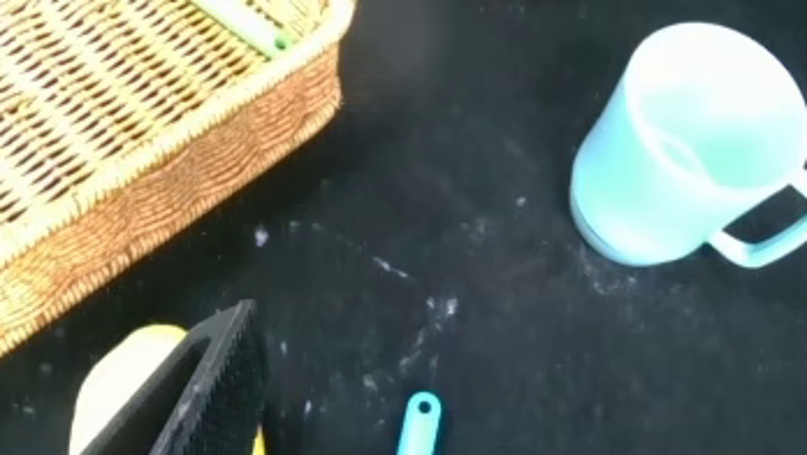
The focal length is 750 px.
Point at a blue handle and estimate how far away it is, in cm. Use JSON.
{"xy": [420, 416], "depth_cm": 31.4}
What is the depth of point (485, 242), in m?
0.36
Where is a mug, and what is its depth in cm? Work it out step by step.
Position in the image: (694, 100)
Edge pixels: (701, 243), (706, 23)
Size in pixels = √((706 - 701)² + (243 - 23)²) = 220 px
True size ≈ 9.0 cm
Depth = focal length × true size / size in pixels = 750 × 9.0 / 220 = 30.7 cm
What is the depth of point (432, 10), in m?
0.39
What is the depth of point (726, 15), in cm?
43.8
